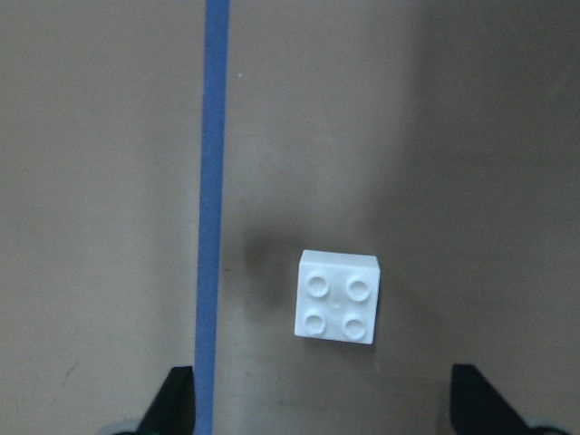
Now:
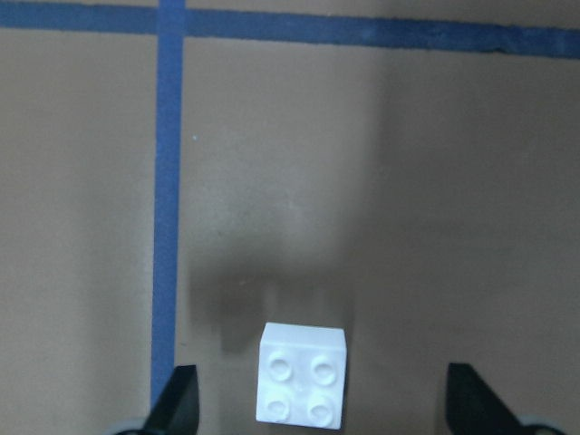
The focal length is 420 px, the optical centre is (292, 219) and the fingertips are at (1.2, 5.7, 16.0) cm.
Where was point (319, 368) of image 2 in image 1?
[354, 286]
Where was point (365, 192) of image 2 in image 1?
[400, 127]
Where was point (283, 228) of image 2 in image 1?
[320, 161]
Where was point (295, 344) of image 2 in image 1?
[332, 265]
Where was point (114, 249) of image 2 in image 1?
[165, 181]
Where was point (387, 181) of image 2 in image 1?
[422, 116]
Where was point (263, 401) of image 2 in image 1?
[301, 315]
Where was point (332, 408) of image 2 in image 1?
[365, 323]
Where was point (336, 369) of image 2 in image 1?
[370, 287]
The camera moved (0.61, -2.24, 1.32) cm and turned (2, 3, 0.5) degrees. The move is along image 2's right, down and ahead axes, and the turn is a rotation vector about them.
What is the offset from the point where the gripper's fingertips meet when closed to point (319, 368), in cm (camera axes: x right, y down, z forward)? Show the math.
Same point in image 1: (354, 286)
Lens distortion: small
Corrected for the turn = (354, 286) rotated by (-2, -3, -0.5) degrees = (333, 300)
Disparity in y = 300 - 368 = -68 px
Pixels from centre = 300 - 219 = 81 px
Depth = (focal length * move down - pixels from centre * move ahead) / disparity = (420 * (-2.24) - 81 * 1.32) / (-68) = (-940.8 - 106.92) / (-68) = -1047.72 / (-68) = 15.4 cm
Right of the camera = (x - centre x) * depth / focal length = (319 - 292) * 15.4 / 420 = 1.0 cm
Down from the camera = (y - centre y) * depth / focal length = (368 - 219) * 15.4 / 420 = 5.5 cm
Offset = (right, down, depth) - fingertips = (1.0, 5.5, 15.4) - (1.2, 5.7, 16.0) = (-0.2, -0.2, -0.6) cm
Between the fingers? yes
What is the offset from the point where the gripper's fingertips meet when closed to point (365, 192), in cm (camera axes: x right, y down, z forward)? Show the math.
Same point in image 1: (400, 127)
Lens distortion: small
Corrected for the turn = (400, 127) rotated by (-2, -3, -0.5) degrees = (375, 142)
Disparity in y = 142 - 192 = -50 px
Pixels from centre = 142 - 219 = -77 px
Depth = (focal length * move down - pixels from centre * move ahead) / disparity = (420 * (-2.24) - (-77) * 1.32) / (-50) = (-940.8 - (-101.64)) / (-50) = -839.16 / (-50) = 16.8 cm
Right of the camera = (x - centre x) * depth / focal length = (365 - 292) * 16.8 / 420 = 2.9 cm
Down from the camera = (y - centre y) * depth / focal length = (192 - 219) * 16.8 / 420 = -1.1 cm
Offset = (right, down, depth) - fingertips = (2.9, -1.1, 16.8) - (1.2, 5.7, 16.0) = (1.7, -6.8, 0.8) cm
Between the fingers? no
